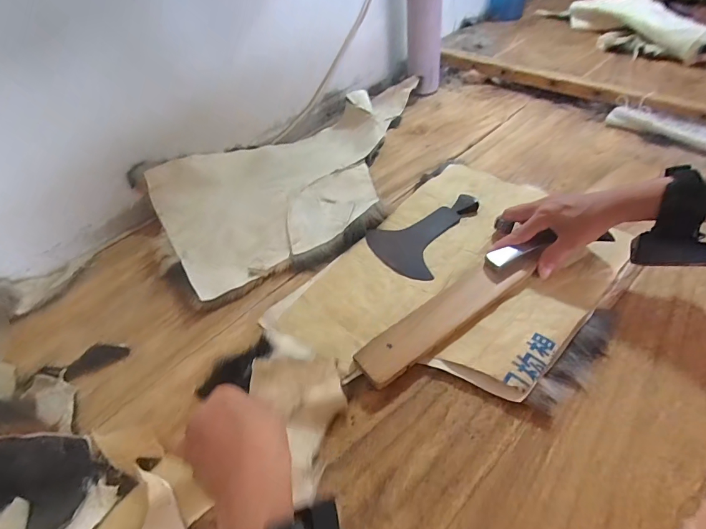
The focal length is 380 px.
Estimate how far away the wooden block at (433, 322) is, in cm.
41.4
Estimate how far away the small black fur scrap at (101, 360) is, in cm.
44.2
